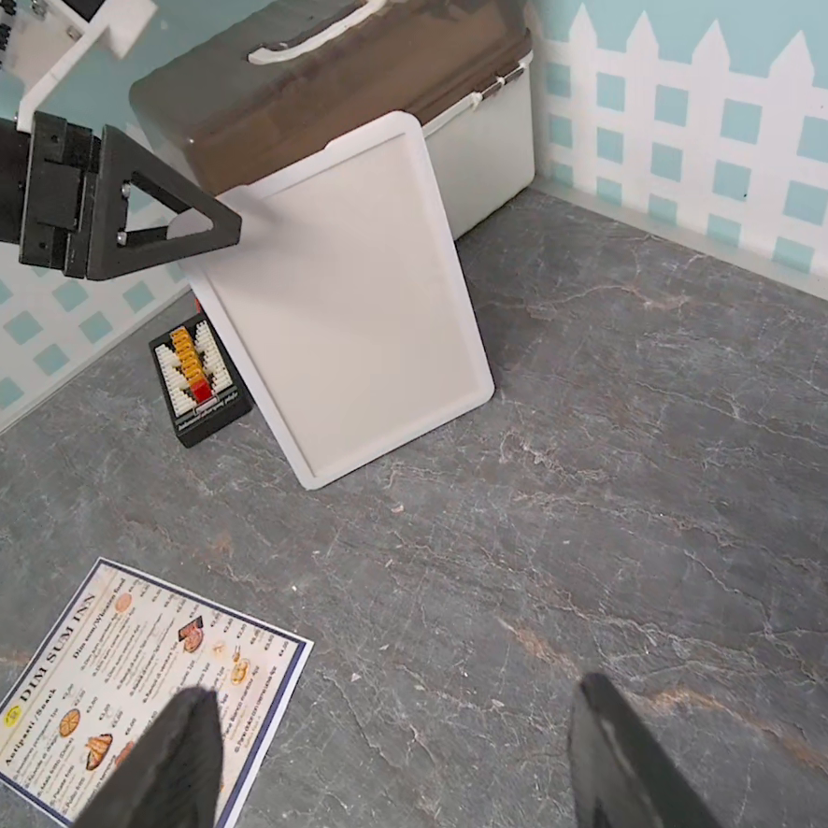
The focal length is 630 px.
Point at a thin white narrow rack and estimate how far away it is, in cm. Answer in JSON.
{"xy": [356, 301], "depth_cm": 42.5}
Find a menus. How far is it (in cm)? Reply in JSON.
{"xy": [144, 689], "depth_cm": 43.0}
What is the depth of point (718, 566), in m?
0.38
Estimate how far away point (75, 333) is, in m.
0.73
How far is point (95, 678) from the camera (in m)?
0.44
